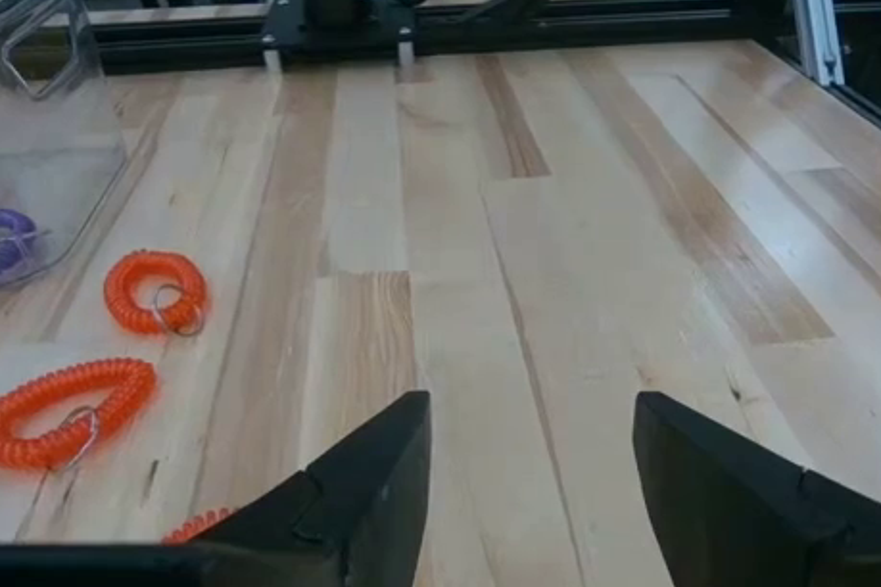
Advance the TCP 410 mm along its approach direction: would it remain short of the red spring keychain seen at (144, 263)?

No

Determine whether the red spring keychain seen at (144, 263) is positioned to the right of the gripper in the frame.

No

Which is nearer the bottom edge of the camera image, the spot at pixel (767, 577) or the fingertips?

The spot at pixel (767, 577)

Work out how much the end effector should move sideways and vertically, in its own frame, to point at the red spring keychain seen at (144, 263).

Left by 170 mm and down by 22 mm

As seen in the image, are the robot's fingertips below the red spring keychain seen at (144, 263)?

Yes

